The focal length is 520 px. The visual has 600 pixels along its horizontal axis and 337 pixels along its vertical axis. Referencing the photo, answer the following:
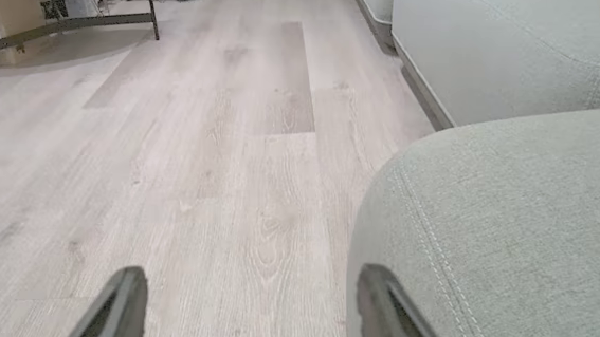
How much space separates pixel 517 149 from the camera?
470mm

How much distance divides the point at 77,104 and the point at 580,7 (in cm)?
143.2

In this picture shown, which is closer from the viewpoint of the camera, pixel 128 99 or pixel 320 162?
pixel 320 162

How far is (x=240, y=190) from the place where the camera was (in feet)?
3.758

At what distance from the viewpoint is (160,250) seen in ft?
3.187

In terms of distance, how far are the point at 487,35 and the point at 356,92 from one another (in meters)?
0.683

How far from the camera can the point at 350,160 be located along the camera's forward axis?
1.243 meters

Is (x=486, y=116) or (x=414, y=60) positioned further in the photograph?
(x=414, y=60)

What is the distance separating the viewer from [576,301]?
304 millimetres

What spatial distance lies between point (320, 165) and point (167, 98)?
68.6 cm

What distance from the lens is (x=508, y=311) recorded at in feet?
1.029

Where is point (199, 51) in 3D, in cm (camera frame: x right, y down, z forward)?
(-41.1, -47.7, 216.1)

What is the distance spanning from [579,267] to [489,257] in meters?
0.051

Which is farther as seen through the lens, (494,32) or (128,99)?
(128,99)

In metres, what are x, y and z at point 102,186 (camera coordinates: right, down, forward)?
(-0.461, 0.043, 1.198)

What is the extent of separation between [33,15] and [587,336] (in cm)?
249.8

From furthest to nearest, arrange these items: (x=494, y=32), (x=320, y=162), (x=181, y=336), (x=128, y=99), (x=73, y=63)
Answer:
(x=73, y=63) → (x=128, y=99) → (x=320, y=162) → (x=494, y=32) → (x=181, y=336)

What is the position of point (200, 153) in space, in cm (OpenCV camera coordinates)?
(-25.1, -3.6, 132.3)

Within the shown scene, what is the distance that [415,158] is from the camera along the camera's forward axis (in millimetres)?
503

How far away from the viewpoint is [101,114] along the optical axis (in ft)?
5.238

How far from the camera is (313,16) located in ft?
8.173

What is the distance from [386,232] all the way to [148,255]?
0.623 m

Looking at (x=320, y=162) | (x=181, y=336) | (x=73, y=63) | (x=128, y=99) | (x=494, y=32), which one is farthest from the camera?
(x=73, y=63)
